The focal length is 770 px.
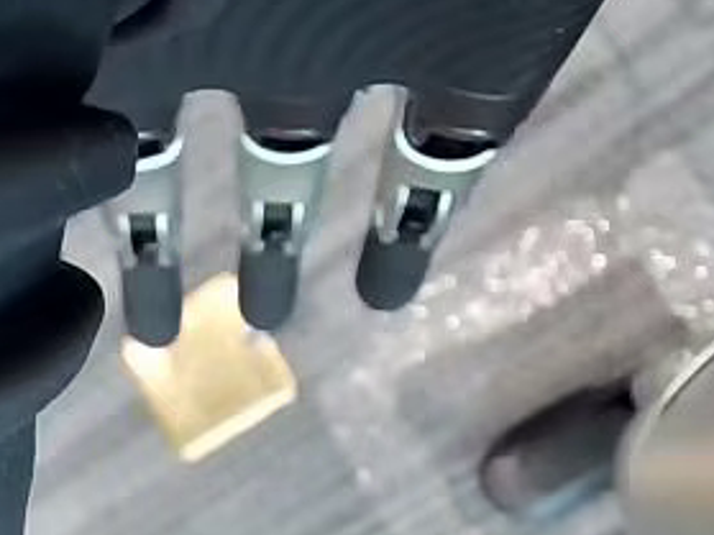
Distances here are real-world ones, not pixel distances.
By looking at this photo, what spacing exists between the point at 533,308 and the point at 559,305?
18 millimetres

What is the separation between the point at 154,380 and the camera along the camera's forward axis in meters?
0.636

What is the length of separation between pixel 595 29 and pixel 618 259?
0.175m

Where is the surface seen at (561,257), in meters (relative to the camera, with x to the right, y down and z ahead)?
(0.150, -0.004, 0.623)

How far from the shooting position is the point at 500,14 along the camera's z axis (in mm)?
93

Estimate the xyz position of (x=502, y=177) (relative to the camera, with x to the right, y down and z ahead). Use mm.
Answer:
(108, -64, 640)

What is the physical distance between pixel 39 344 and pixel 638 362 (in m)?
0.593

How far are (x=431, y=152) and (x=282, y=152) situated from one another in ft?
0.079

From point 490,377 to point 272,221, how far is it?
0.482 metres

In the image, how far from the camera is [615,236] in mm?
622

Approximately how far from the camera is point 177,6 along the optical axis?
0.066 metres

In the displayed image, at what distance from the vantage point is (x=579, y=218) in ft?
2.054

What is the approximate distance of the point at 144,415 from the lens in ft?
2.085

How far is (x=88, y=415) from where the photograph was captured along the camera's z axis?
0.641m

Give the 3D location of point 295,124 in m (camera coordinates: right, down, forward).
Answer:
(-0.010, -0.022, 0.127)

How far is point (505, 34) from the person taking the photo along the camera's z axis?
0.316ft

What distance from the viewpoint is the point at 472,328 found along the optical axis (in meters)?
0.620
